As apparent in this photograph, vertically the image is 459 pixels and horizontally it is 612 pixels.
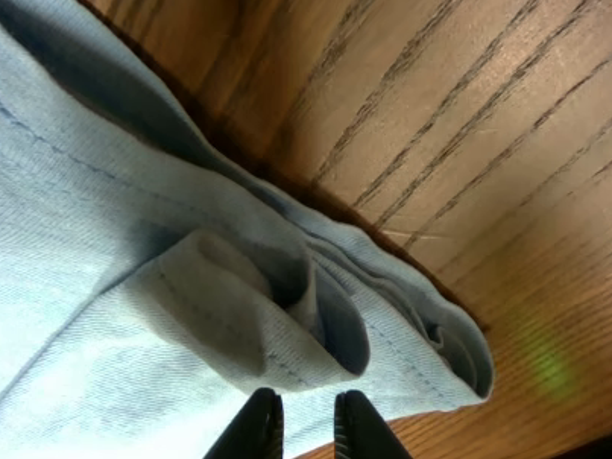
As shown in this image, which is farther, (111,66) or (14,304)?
(14,304)

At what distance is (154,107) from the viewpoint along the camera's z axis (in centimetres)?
9.0

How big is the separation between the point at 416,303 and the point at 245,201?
0.054 meters

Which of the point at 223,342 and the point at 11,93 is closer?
the point at 11,93

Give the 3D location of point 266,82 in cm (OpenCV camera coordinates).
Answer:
(-0.7, -2.6, 8.9)

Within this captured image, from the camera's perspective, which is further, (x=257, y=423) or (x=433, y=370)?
(x=433, y=370)

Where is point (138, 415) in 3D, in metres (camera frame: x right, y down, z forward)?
(-0.053, 0.060, 0.157)

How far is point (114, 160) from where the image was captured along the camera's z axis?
0.092 m

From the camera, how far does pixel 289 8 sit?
81 mm

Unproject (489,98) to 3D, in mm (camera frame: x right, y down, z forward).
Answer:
(34, -24, 92)

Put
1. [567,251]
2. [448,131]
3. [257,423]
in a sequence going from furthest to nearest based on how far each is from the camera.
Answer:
[567,251], [448,131], [257,423]

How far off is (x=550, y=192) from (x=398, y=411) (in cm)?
8.2

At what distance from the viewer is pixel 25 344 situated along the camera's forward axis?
136 millimetres

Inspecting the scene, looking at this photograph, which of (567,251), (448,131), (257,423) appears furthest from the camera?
(567,251)

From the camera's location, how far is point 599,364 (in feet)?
0.505

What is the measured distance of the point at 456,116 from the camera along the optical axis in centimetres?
9.4

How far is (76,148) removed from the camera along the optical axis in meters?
0.090

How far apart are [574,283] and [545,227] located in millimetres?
25

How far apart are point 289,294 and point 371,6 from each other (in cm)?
6.4

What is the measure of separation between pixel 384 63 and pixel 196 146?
0.038 meters

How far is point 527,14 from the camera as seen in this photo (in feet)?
0.268

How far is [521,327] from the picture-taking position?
0.141 m

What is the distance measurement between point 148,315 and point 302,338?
0.037 m
